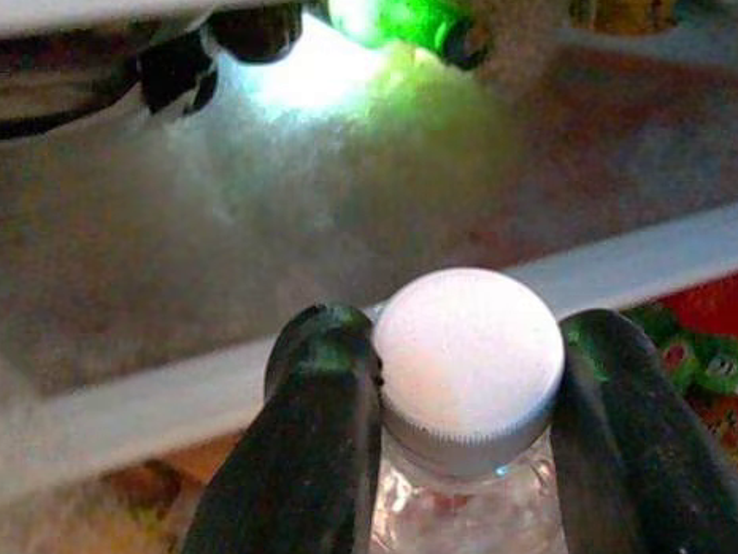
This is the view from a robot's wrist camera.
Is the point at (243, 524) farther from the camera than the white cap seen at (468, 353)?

No

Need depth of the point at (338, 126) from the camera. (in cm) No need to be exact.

The camera is 39 cm from the point at (338, 126).

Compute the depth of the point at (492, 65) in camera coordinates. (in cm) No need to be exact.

Maybe 40 cm.

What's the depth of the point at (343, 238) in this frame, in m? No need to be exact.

Looks like 0.31 m.

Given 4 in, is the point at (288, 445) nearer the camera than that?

Yes

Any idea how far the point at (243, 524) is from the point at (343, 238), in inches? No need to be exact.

I get 10 in.

